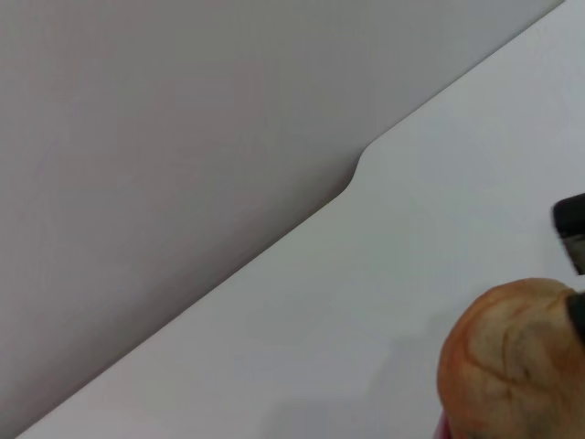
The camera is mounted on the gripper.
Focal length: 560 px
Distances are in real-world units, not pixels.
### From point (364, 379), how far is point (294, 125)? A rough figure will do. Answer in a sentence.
The distance is about 188 mm.

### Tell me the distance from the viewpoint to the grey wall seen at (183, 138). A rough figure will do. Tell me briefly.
355 mm, roughly.

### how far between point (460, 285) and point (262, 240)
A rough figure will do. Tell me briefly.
Close to 166 mm.

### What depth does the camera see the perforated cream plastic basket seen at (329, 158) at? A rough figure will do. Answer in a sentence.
I don't see a perforated cream plastic basket.

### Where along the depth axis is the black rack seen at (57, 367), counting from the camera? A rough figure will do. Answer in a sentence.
There isn't a black rack in this view.

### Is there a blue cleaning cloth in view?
no

